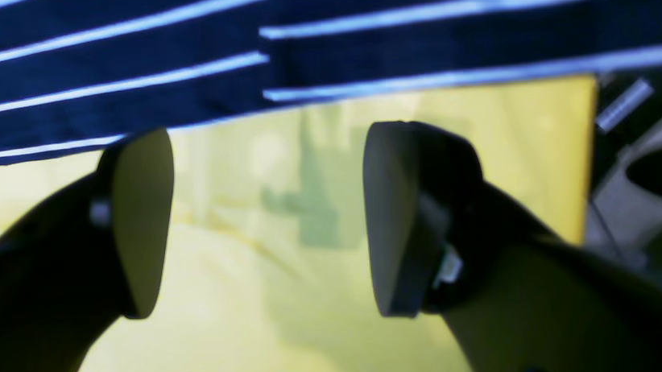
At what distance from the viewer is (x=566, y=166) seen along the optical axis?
211 millimetres

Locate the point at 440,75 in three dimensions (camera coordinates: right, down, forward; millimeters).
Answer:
(48, -50, 203)

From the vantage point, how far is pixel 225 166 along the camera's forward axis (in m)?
0.23

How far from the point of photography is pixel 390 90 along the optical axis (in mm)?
207

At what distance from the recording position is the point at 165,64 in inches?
8.50

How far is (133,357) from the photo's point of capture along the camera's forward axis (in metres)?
0.29

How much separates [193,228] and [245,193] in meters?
0.04

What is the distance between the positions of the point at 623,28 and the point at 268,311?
22.1 centimetres

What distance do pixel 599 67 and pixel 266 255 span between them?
0.596 feet

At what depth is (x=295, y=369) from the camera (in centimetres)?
27.3

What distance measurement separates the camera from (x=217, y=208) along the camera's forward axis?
0.24 metres

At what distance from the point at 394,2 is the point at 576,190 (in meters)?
0.12

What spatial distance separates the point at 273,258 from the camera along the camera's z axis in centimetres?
24.8

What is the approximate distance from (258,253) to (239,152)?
6.0 centimetres

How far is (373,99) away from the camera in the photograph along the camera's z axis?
209 millimetres

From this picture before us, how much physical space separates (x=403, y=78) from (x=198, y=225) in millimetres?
137

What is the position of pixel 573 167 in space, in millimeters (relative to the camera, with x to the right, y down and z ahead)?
(108, -9, 211)

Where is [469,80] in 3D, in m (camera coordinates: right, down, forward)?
(0.061, -0.048, 0.202)
